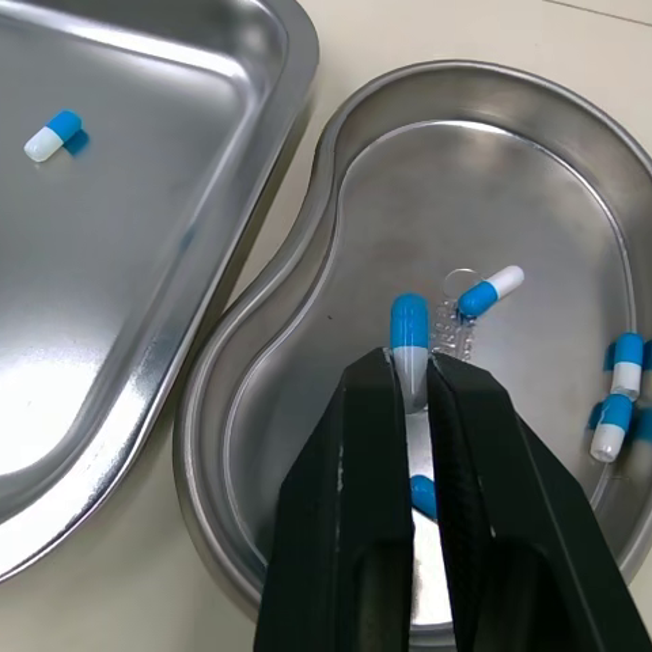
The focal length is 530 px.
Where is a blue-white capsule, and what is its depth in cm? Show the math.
Position in the image: (64, 125)
Edge pixels: (30, 156), (75, 115)
Span in pixels = √((75 − 30)² + (156 − 115)²) = 61 px
True span ≈ 2.0 cm
Depth = focal length × true span ÷ span in pixels = 530 × 2.0 ÷ 61 = 17.4 cm
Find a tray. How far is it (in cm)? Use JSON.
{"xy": [79, 264], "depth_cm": 15.9}
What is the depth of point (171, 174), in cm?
17.7
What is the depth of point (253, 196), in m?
0.15
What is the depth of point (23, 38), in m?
0.20
